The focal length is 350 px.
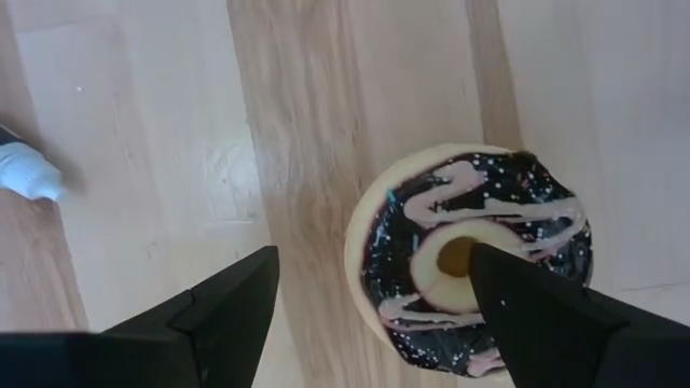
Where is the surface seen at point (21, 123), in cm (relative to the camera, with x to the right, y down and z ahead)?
(-13.6, -3.1, 14.4)

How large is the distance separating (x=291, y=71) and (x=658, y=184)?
0.503 ft

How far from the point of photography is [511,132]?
138 millimetres

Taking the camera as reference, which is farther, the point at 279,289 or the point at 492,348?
the point at 279,289

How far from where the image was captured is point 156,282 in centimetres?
14.9

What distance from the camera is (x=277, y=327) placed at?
5.87 inches

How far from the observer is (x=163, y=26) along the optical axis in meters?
0.14

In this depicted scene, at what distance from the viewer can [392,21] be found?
13.5cm

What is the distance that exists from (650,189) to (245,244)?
0.545 feet

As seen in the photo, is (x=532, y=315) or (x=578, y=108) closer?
(x=532, y=315)

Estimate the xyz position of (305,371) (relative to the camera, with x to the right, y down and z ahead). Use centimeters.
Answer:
(-1.8, 7.6, 15.1)

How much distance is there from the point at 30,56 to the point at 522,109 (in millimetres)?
199

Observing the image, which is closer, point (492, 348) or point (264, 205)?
point (492, 348)

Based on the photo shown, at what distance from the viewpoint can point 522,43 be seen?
134mm

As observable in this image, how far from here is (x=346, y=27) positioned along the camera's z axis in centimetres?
13.6

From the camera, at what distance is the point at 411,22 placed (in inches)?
5.31
